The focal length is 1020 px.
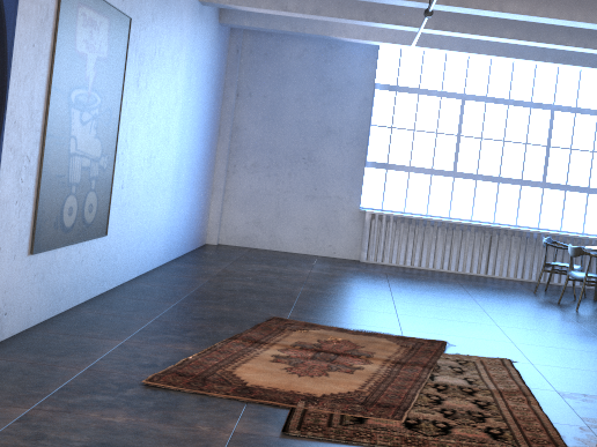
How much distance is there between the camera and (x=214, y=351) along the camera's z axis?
7694 millimetres

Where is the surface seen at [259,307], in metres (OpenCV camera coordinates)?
(-0.38, 0.85, 10.42)

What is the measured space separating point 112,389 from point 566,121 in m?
12.4

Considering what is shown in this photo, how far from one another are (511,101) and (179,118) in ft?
20.9

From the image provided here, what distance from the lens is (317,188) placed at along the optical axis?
17.2 meters

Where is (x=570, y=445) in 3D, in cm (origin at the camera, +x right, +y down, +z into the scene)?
(164, 134, 609)

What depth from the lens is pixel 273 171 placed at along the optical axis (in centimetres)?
1721

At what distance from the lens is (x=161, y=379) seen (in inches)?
260

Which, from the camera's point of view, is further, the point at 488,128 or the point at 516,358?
the point at 488,128

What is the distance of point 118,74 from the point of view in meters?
9.74

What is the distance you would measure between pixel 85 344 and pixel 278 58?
10.2 meters

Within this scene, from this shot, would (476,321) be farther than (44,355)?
Yes

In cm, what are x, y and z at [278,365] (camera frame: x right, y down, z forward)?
(-14, 102, 743)

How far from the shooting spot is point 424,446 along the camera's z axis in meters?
5.70

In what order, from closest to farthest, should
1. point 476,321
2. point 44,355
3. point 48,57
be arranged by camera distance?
point 44,355
point 48,57
point 476,321

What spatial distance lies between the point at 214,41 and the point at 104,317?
7350 millimetres

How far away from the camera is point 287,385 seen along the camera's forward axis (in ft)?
22.3

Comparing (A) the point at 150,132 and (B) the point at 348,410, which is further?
(A) the point at 150,132

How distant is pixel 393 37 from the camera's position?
1539 centimetres

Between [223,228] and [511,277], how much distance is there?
488 centimetres

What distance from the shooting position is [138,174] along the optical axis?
1122 centimetres

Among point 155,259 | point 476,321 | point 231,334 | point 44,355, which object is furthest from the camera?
point 155,259

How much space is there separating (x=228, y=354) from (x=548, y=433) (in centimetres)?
253
